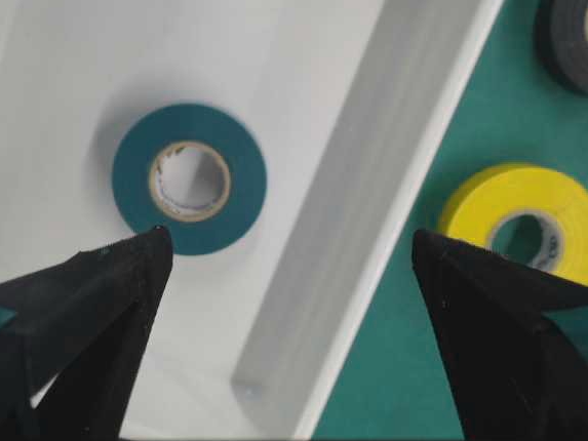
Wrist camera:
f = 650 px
**Work out how far the spot at column 303, row 274 is from the camera's viewpoint.**
About 12.8 inches.

**Is the separation between the spot at column 235, row 324 and the camera under 9.2 inches?**
Nope.

**Based on this photo, what's the distance between the teal tape located at column 240, row 187 and the white case located at column 377, row 232?**
About 2.6 inches.

**How far does the camera sit from the white case located at column 377, row 232?**
About 11.5 inches.

